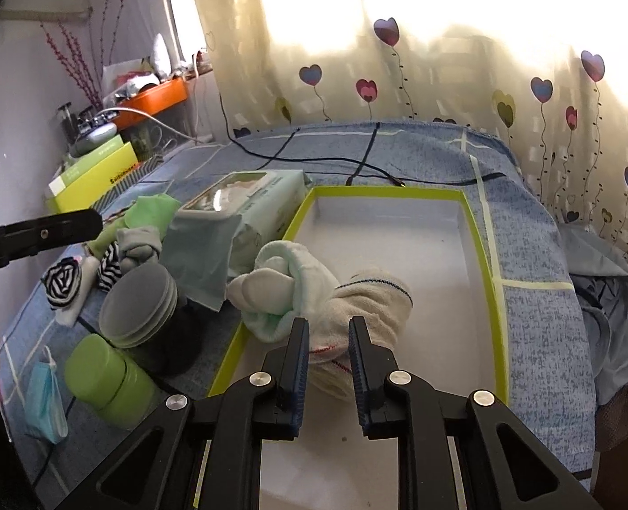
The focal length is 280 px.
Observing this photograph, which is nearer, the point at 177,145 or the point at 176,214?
the point at 176,214

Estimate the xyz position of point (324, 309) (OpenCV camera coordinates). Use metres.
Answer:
(0.005, 0.029, 0.144)

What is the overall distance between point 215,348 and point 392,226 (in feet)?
0.628

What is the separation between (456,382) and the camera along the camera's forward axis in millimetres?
139

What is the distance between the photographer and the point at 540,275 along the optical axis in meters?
0.175

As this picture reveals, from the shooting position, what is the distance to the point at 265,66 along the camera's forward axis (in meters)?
0.488

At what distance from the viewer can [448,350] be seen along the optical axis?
157mm

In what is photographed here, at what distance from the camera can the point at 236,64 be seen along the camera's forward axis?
1.567ft

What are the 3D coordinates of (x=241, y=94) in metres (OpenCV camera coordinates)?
(-0.170, -0.369, 0.539)

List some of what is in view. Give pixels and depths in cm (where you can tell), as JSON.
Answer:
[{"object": "mint sock roll", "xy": [281, 281], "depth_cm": 15.6}, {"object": "blue face mask", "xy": [45, 397]}]

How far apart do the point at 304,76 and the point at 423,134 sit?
27.6 cm

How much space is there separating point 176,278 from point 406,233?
0.683ft

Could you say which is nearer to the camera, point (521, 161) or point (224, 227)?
point (224, 227)

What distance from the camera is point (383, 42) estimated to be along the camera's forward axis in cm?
41.7

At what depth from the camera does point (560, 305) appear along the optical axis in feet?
0.488

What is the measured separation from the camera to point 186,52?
0.608m

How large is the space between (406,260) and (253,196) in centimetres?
14.0

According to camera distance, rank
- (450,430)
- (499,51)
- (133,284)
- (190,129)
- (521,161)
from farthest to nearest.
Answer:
(190,129) > (521,161) > (499,51) > (133,284) > (450,430)
